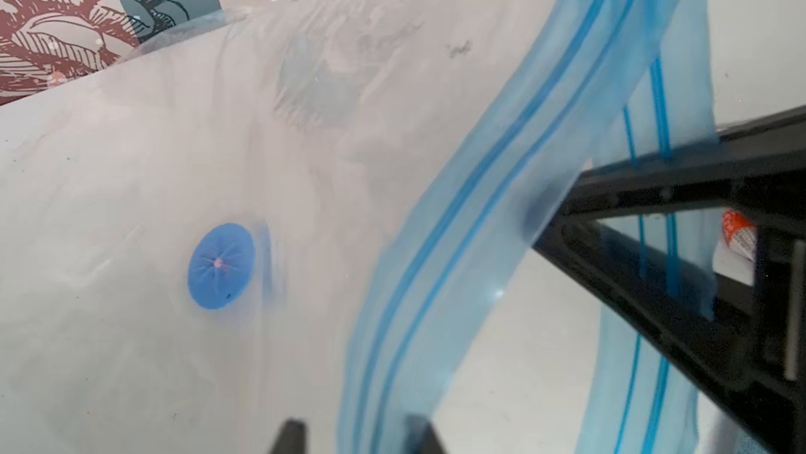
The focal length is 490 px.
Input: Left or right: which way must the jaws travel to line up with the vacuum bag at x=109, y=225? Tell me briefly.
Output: My answer: left.
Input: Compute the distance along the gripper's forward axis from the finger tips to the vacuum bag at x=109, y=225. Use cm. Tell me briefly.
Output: 24.3 centimeters more.
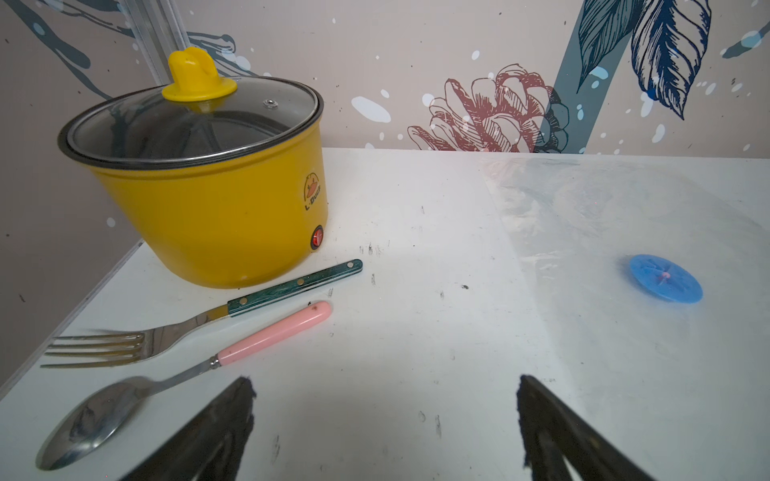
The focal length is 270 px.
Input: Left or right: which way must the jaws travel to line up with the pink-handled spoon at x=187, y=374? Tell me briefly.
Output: My answer: left.
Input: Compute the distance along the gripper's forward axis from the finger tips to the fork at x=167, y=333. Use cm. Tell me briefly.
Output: 9.2 centimeters more.
